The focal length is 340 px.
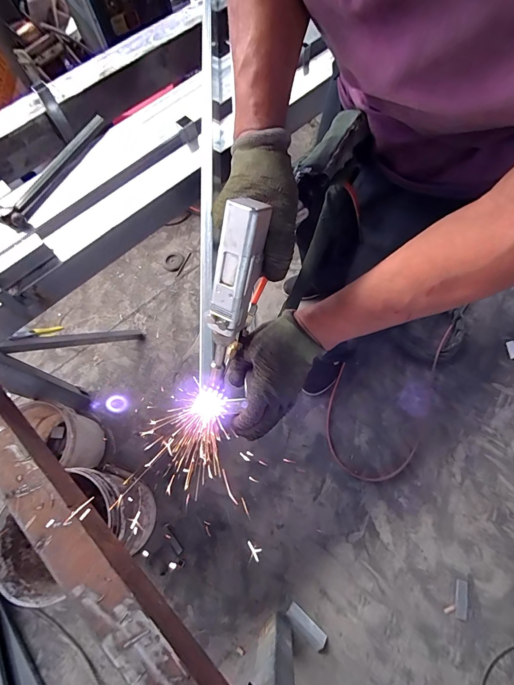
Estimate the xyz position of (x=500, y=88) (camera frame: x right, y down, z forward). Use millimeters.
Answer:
(172, -179, 242)

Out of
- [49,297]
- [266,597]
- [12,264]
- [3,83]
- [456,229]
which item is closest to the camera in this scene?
[456,229]

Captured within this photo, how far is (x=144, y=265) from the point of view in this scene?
1528mm

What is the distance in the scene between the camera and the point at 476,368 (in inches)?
50.38

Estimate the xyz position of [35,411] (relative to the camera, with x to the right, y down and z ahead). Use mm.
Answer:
(-739, 232, 1145)

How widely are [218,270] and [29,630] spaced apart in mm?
1372

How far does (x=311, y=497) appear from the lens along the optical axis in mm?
1162

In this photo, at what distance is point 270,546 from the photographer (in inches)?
44.09

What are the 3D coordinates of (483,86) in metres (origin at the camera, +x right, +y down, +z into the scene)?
(0.165, -0.186, 0.250)

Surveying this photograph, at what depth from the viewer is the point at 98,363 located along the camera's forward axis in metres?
1.393

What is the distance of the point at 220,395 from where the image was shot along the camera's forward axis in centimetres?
44.5

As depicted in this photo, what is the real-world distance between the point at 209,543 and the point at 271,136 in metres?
1.179

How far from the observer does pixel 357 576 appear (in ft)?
3.499

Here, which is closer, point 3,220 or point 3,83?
point 3,220

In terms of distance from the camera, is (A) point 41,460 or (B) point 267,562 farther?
(B) point 267,562

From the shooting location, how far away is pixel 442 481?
1.142 m

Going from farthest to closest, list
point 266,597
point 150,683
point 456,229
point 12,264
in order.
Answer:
point 266,597
point 12,264
point 150,683
point 456,229

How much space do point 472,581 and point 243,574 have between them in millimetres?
700

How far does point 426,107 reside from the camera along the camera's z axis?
1.005 feet

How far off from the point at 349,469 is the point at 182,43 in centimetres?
136.8

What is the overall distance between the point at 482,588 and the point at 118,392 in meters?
1.370

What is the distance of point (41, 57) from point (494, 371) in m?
2.289

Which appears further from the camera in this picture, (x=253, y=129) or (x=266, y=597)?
(x=266, y=597)
